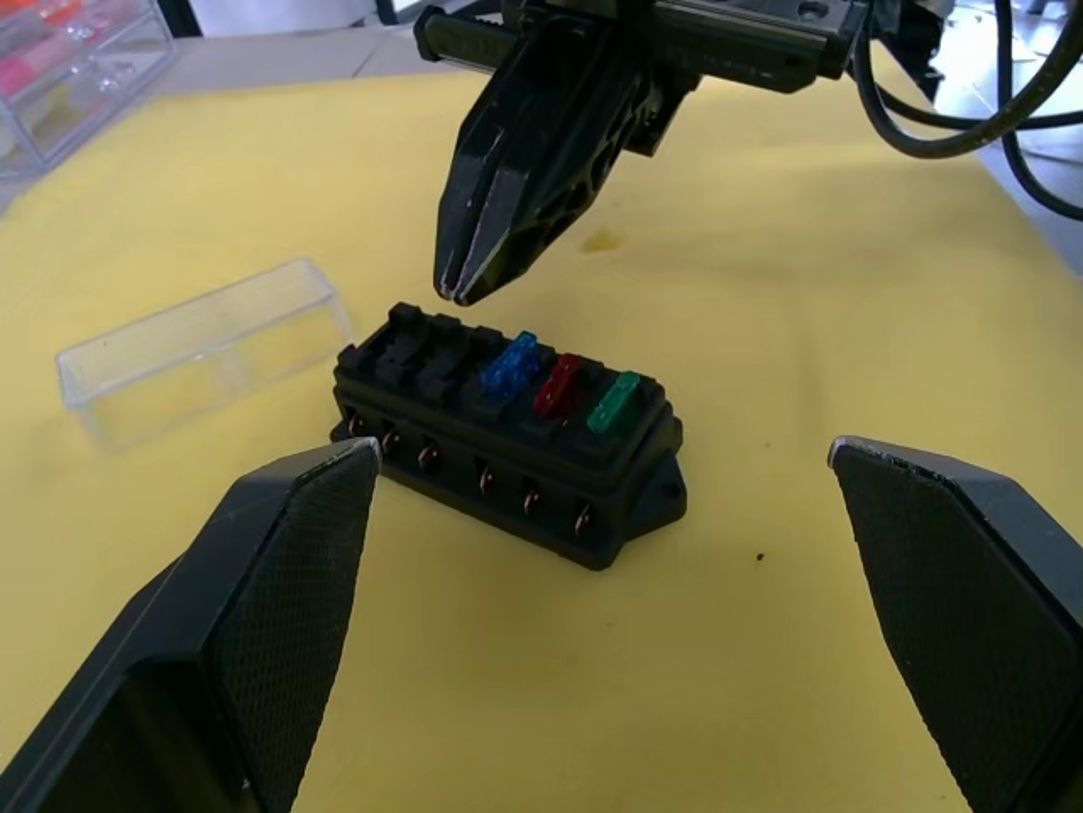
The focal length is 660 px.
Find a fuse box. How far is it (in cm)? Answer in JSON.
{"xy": [506, 432], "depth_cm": 15.6}
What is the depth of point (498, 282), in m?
0.15
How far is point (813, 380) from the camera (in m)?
0.20
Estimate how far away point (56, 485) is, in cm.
19.8
